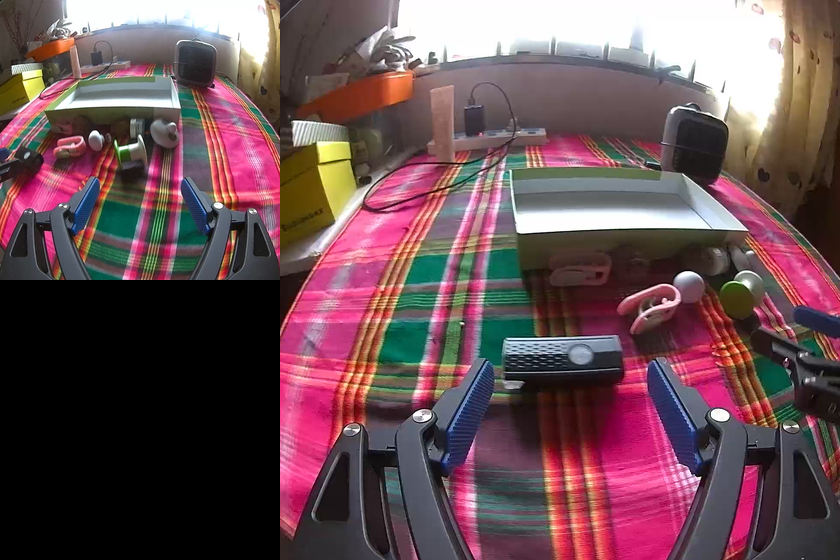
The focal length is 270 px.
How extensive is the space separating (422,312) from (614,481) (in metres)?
0.170

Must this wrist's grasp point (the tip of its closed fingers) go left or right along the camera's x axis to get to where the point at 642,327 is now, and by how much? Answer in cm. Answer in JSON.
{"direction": "right", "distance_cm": 5.0}

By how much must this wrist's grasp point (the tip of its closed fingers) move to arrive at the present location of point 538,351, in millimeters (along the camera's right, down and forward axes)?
(-16, -3, 9)

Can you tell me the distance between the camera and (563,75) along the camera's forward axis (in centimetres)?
52.8

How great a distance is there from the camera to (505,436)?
120mm

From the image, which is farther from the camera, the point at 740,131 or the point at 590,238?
the point at 740,131

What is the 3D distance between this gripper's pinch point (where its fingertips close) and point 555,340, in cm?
2.0

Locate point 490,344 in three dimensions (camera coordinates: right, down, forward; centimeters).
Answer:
(-4.5, 4.1, 16.4)

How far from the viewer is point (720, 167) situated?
0.375 metres

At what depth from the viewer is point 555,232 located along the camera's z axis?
0.193m

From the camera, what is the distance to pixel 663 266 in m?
0.229

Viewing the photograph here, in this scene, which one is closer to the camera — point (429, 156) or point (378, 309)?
point (378, 309)

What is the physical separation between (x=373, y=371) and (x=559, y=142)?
544 millimetres

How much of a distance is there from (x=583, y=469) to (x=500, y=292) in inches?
5.32

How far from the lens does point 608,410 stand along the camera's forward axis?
13.4 centimetres

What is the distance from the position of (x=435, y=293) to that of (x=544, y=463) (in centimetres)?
14.6

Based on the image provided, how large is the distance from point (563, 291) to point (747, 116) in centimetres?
85.8

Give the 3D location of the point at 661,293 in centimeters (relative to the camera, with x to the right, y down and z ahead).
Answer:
(7.4, 0.9, 18.4)

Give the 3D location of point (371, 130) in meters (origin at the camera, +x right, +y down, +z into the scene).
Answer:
(-0.394, -0.316, 0.383)

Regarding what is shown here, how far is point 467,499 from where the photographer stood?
93 millimetres

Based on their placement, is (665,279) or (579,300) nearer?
(579,300)

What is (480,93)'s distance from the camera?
52.4 cm

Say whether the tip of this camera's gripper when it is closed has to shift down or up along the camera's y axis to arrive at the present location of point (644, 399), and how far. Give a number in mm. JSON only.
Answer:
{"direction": "down", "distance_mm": 29}

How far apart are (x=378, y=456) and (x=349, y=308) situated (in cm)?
17.5

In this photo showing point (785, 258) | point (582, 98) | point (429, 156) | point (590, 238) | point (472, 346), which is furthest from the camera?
point (582, 98)

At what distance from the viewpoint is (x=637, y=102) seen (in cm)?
58.7

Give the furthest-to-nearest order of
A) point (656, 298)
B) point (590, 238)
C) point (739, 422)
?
1. point (590, 238)
2. point (656, 298)
3. point (739, 422)
